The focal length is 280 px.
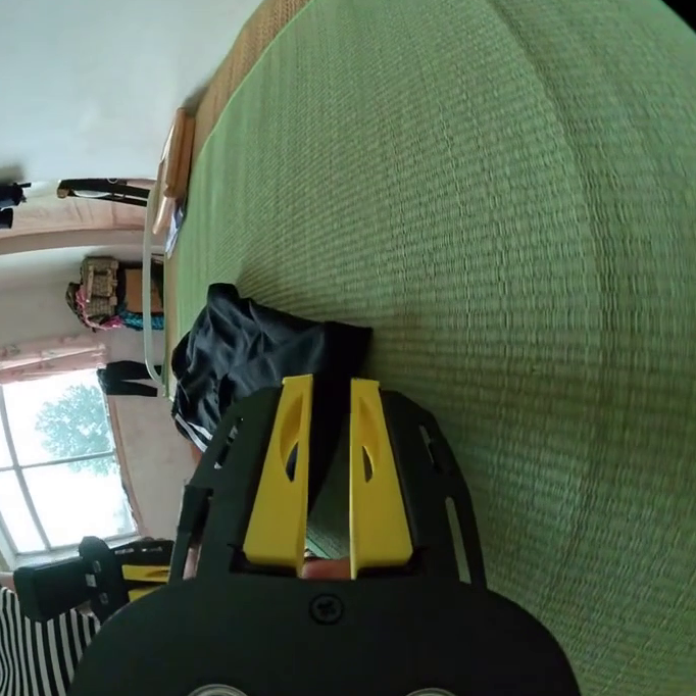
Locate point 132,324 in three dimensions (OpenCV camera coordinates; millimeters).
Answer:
(-1860, -273, 2059)

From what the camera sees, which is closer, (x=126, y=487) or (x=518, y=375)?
(x=518, y=375)

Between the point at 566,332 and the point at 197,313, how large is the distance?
2.112 ft

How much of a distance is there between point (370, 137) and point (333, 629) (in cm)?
25.9

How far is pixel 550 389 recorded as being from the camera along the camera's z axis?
0.111m

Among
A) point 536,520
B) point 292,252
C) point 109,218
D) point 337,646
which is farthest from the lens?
point 109,218

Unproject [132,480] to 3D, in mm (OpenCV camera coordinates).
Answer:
(-2341, 1353, 2303)

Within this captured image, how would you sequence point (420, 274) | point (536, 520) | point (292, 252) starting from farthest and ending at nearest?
point (292, 252) → point (420, 274) → point (536, 520)

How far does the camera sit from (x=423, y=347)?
0.164 metres

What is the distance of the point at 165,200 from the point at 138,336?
7.821 feet

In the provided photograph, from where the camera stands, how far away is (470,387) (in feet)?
0.464

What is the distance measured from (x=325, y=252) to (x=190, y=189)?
669 mm

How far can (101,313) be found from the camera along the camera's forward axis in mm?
1647

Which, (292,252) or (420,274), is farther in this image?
(292,252)

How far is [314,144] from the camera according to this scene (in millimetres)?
238

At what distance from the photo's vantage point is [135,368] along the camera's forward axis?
2.349 metres

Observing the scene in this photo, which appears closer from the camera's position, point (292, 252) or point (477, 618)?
point (477, 618)

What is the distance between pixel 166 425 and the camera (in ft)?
8.476

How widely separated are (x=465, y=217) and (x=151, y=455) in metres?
3.386

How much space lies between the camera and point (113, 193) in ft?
2.985

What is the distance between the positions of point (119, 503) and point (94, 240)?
111.07 inches

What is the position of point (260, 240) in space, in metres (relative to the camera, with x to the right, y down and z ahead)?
(-0.103, -0.133, 0.327)

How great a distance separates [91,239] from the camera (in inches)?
54.41
